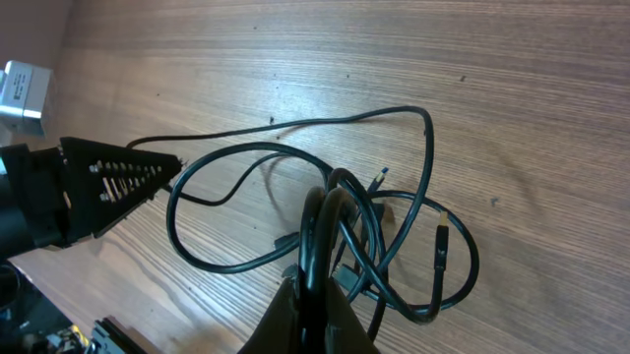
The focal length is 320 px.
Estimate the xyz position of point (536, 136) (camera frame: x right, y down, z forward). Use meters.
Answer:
(0.206, -0.037, 0.290)

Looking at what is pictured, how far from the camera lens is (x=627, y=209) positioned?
257 mm

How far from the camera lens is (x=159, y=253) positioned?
50.3 cm

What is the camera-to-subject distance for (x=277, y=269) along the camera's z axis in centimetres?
40.2

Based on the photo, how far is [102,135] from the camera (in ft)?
1.989

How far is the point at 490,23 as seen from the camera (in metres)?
0.316

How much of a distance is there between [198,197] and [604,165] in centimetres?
46.7

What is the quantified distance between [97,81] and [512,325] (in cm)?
77.1

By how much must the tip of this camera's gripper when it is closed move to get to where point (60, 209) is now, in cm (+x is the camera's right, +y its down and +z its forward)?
(-16.3, -1.3, 11.0)

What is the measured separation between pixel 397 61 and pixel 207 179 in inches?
12.02

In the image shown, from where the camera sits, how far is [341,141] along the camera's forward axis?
1.242ft

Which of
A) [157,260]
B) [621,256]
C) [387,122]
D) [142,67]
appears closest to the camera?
[621,256]

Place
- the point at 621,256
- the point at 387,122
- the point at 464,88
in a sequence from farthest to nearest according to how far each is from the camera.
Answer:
1. the point at 387,122
2. the point at 464,88
3. the point at 621,256

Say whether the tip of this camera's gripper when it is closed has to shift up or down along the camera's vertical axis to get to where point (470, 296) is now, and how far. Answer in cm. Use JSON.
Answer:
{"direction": "down", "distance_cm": 8.0}

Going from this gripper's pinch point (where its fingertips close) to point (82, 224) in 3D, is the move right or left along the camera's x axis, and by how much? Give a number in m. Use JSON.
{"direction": "left", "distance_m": 0.149}

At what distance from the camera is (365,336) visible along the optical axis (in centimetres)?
6.1

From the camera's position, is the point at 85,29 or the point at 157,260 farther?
the point at 85,29

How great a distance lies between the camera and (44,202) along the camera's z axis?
0.198 meters

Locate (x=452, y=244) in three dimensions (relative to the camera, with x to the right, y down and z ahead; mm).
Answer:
(139, 67, 314)

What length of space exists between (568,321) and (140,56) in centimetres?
70.0

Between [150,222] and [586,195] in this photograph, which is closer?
[586,195]

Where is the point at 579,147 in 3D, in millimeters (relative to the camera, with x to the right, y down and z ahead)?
(233, -25, 275)

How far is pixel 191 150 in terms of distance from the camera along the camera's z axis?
49.2cm

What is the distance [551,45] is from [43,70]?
422 millimetres

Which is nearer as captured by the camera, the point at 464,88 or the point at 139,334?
the point at 464,88

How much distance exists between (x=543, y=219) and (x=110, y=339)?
612 mm

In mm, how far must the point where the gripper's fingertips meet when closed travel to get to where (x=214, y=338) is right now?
416
